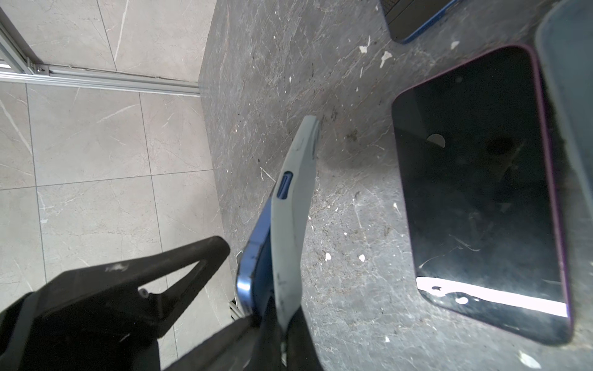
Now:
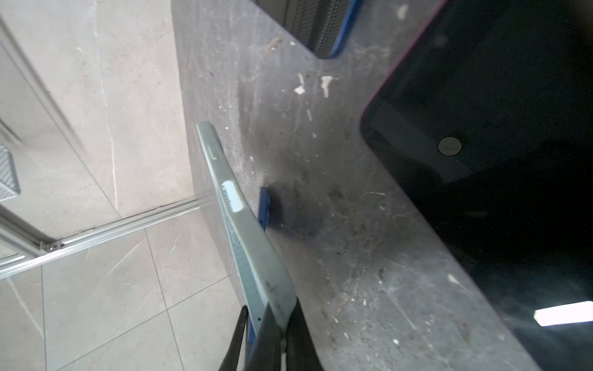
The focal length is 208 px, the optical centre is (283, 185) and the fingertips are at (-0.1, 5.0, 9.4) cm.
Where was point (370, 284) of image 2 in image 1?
[346, 200]
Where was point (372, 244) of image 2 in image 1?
[360, 176]
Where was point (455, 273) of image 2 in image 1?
[398, 202]
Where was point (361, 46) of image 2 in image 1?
[421, 48]
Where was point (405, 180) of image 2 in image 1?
[399, 146]
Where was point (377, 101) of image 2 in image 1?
[410, 92]
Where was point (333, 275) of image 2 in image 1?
[322, 189]
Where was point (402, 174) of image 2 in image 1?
[399, 142]
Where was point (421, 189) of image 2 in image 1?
[406, 153]
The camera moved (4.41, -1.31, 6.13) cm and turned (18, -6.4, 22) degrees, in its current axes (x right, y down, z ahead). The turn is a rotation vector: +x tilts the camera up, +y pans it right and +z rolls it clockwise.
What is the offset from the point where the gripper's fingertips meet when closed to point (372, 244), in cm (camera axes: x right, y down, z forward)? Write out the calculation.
Match in image 1: (360, 176)
Lens distortion: small, but non-square pixels can throw off triangulation
Depth by eye ≈ 12.5 cm
Right of the camera ≈ 5.4 cm
Down from the camera ≈ 3.3 cm
Offset = (right, down, depth) − fingertips = (5.4, 3.3, 12.5) − (-0.1, 5.0, 9.4) = (5.5, -1.7, 3.1) cm
Would closing now pinch that exact spot? no
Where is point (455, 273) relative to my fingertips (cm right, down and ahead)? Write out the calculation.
Match in image 1: (398, 202)
Lens distortion: small, but non-square pixels can throw off triangulation
Depth by eye ≈ 9.1 cm
Right of the camera ≈ 7.6 cm
Down from the camera ≈ 3.6 cm
Offset = (right, down, depth) − fingertips = (7.6, 3.6, 9.1) − (-0.1, 5.0, 9.4) = (7.7, -1.4, -0.3) cm
Would closing now pinch that exact spot? no
